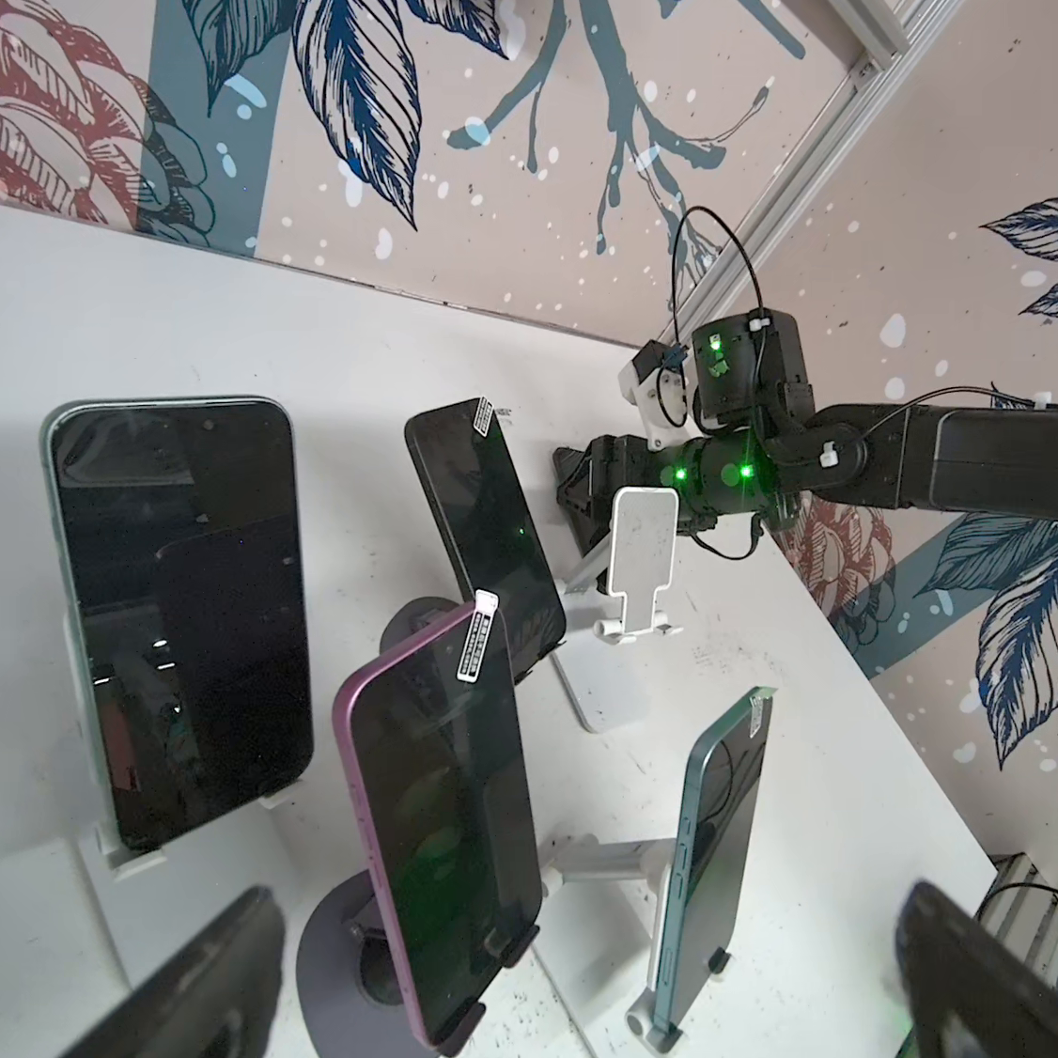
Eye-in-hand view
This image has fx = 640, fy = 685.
Turning the photo upside down by flipping it top to bottom, on which side would the pale green phone located at [178, 626] appear, left or right? Answer: left
From this camera angle, which side of the purple phone located at [445, 839] should you search to find the blue-edged phone located at [713, 830]: left or right? Answer: right
Which of the pale green phone located at [178, 626] or the blue-edged phone located at [713, 830] leaves more empty space between itself and the bottom of the image? Answer: the pale green phone
If the goal is to get the pale green phone located at [178, 626] farther from the photo's vertical midline, should I tap its right or left side? Answer: right
If the blue-edged phone located at [713, 830] and the purple phone located at [445, 839] were packed into a tray keeping their left-to-right order from the photo, which end would the purple phone located at [445, 839] go in, left or right? Answer: left
